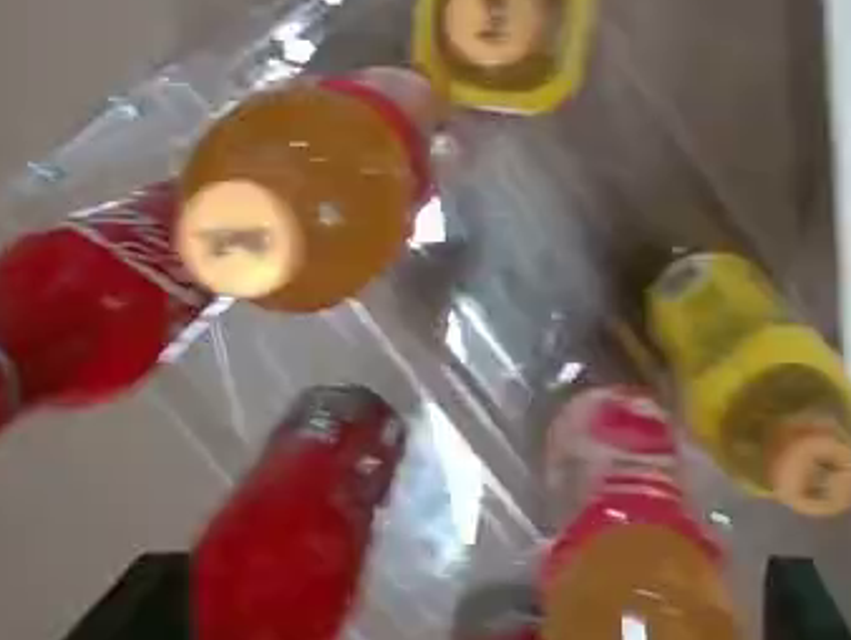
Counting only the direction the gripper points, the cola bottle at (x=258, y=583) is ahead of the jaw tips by 10 centimetres.
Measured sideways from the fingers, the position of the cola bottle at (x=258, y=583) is 7 centimetres to the left.
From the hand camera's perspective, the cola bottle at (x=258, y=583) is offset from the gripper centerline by 5 centimetres down.
